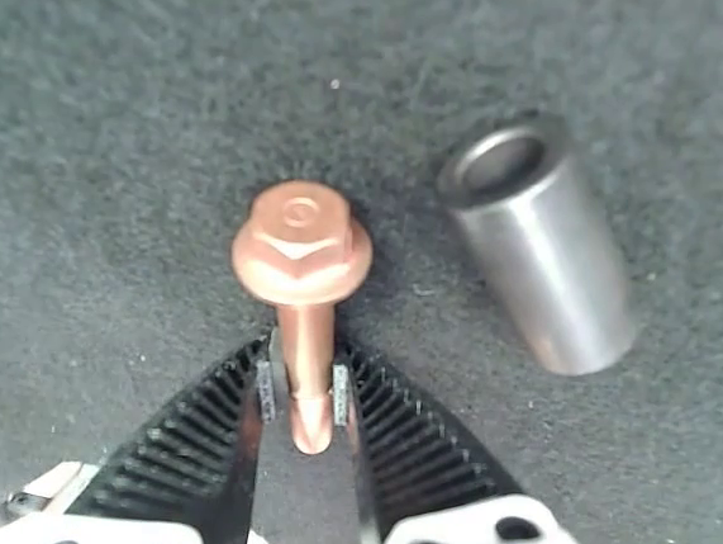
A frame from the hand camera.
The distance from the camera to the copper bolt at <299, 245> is 0.087 m.
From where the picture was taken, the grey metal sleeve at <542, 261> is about 0.087 m away.
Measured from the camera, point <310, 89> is 0.088 m away.
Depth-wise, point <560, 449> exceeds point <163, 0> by 0.062 m.
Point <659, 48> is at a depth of 0.073 m.
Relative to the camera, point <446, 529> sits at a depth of 0.075 m.
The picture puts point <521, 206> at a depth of 0.082 m.
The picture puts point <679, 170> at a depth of 0.084 m.
